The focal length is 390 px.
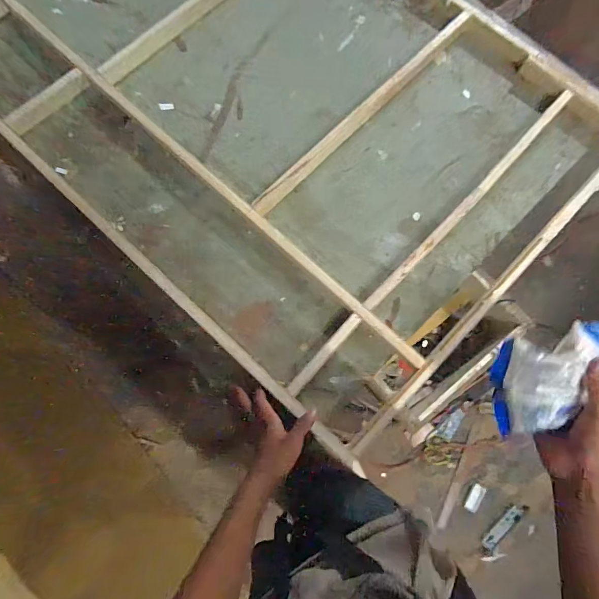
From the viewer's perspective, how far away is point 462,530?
129.7cm

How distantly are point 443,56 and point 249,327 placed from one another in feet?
2.16

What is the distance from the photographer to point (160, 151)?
71.8 centimetres

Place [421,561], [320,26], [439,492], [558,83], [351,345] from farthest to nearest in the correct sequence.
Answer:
1. [439,492]
2. [320,26]
3. [558,83]
4. [351,345]
5. [421,561]

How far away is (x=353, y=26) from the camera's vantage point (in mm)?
820

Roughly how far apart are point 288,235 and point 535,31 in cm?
225.1

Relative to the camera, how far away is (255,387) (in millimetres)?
597

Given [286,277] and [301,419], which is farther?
[286,277]

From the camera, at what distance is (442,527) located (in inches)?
51.09

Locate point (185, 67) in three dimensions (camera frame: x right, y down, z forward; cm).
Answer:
(-22.2, -45.2, 78.3)

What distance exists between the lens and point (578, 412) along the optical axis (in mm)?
409

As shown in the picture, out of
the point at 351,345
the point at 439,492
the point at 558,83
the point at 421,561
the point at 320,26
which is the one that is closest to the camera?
the point at 421,561

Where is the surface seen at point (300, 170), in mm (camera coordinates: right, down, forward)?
(3, -232, 706)

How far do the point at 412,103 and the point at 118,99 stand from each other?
0.55 meters

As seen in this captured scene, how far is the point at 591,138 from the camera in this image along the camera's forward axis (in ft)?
2.38

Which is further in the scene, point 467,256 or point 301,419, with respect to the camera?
point 467,256

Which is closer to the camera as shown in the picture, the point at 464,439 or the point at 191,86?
the point at 191,86

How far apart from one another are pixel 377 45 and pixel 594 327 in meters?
0.68

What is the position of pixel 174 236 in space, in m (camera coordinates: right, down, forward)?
(-0.216, -0.107, 0.678)

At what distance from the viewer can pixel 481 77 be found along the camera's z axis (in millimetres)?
755

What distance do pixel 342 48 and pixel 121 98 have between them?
44.0 cm

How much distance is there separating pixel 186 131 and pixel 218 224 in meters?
0.20

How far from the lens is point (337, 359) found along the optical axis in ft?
2.06
